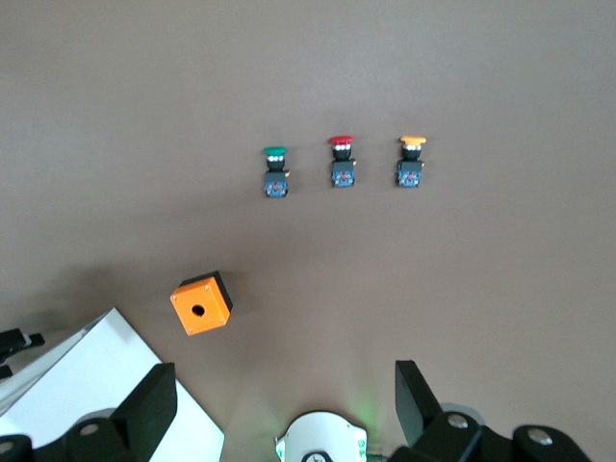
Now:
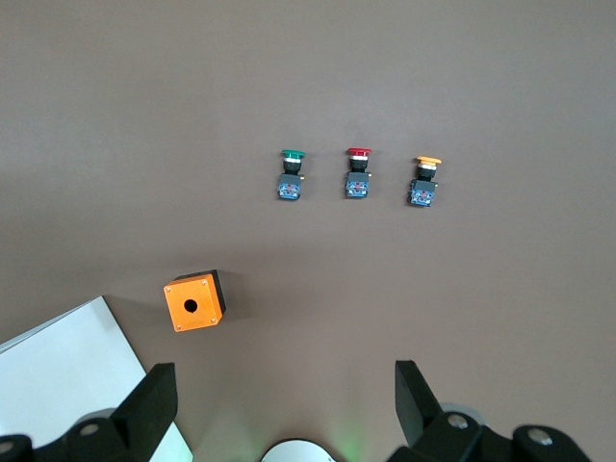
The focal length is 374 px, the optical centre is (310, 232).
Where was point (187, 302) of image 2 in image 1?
[194, 308]
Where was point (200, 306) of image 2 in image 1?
[207, 310]
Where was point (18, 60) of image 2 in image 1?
out of view
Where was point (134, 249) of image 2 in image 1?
[136, 261]
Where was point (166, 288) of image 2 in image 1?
[172, 297]
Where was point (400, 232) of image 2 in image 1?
[392, 213]
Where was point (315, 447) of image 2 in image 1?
[333, 416]
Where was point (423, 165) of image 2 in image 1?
[407, 146]
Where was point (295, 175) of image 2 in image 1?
[280, 172]
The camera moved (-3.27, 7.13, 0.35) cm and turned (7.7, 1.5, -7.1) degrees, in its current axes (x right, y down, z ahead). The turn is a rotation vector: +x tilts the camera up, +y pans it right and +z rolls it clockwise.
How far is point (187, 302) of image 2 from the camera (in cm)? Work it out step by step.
Match in image 1: (194, 308)
Lens distortion: small
With the camera's turn undone = (194, 308) rotated by (-7.7, -1.5, 7.1) degrees = (167, 346)
Shift in y = 346 − 302 = 44 px
Pixels from centre = 346 − 232 = 114 px
Depth = (focal length × move down − pixels from centre × move ahead) ÷ shift = (374 × 7.13 − 114 × 0.35) ÷ 44 = (2666.62 − 39.9) ÷ 44 = 2626.72 ÷ 44 = 59.7 cm
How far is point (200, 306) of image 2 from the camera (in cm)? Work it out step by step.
Match in image 1: (207, 310)
Lens distortion: small
With the camera's turn undone = (207, 310) rotated by (-7.7, -1.5, 7.1) degrees = (180, 350)
Shift in y = 350 − 306 = 44 px
Pixels from centre = 350 − 232 = 118 px
Depth = (focal length × move down − pixels from centre × move ahead) ÷ shift = (374 × 7.13 − 118 × 0.35) ÷ 44 = (2666.62 − 41.3) ÷ 44 = 2625.32 ÷ 44 = 59.7 cm
